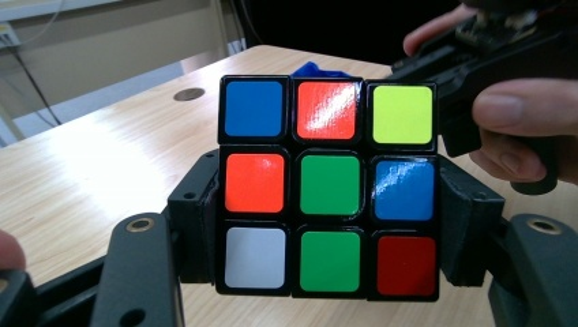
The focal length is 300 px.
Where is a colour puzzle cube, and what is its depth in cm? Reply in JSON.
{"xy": [327, 214], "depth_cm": 8.2}
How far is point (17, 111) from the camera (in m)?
1.232
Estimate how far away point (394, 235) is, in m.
0.081
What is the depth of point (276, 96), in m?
0.084
